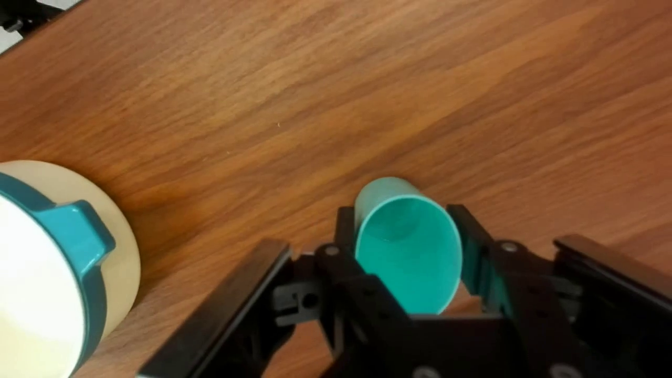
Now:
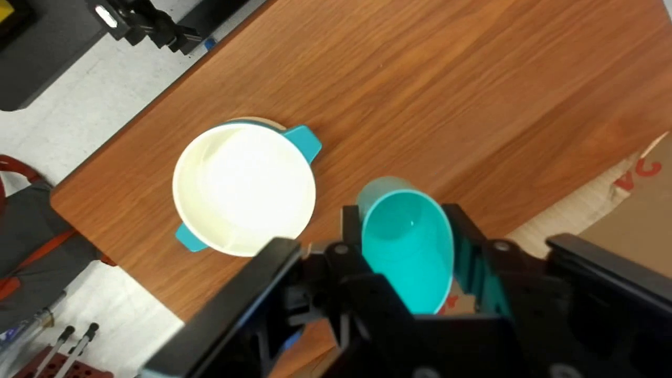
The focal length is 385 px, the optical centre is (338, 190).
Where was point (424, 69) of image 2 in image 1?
[353, 144]
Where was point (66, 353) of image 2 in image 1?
out of view
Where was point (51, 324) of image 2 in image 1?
out of view
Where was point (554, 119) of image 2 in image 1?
hidden
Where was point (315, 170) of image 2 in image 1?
[154, 269]
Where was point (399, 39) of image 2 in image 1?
[315, 87]
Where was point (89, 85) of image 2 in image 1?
hidden
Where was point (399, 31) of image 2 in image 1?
[317, 74]
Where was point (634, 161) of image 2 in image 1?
out of view
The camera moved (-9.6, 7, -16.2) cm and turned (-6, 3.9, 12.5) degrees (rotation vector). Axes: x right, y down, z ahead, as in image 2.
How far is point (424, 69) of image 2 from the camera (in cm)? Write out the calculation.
In image 1: (353, 144)
Lens distortion: small
Corrected for the turn = (353, 144) rotated by (6, -3.9, -12.5) degrees = (312, 103)
Parallax in x = 312 - 424 = -112 px
Pixels from centre = 312 - 338 = -26 px
Depth = (focal length * move right - pixels from centre * move ahead) / parallax = (385 * (-9.6) - (-26) * (-16.2)) / (-112) = (-3696 - 421.2) / (-112) = -4117.2 / (-112) = 36.8 cm
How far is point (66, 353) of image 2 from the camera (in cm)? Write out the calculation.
In image 1: out of view, so can't triangulate
Estimated depth ≈ 133.3 cm
